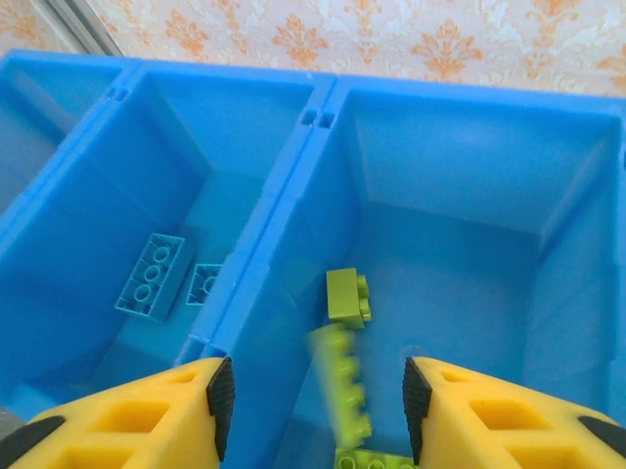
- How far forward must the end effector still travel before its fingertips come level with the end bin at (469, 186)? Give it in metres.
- approx. 0.168 m
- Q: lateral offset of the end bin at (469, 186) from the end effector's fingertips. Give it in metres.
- 0.100 m right
